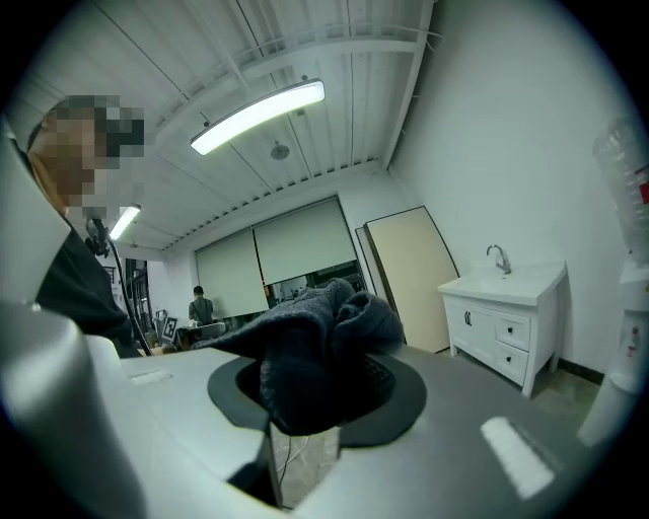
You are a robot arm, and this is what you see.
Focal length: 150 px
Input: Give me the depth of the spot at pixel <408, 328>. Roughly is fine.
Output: 159 cm.
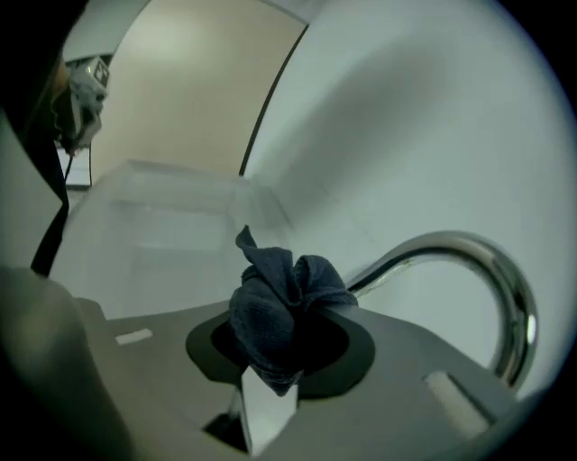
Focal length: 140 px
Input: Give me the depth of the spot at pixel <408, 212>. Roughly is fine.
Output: 15 cm.
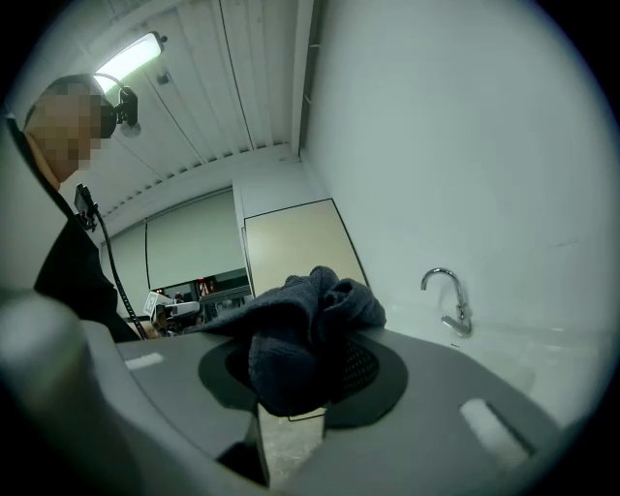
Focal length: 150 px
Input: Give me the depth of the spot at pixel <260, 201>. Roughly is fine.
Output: 180 cm.
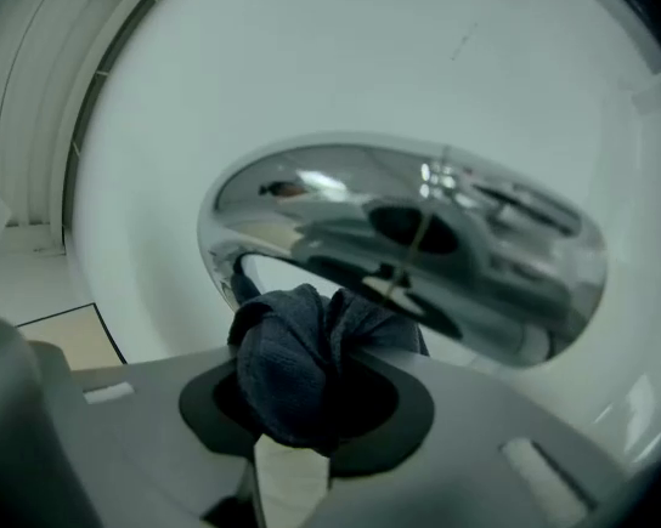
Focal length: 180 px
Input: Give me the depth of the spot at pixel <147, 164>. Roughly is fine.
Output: 22 cm.
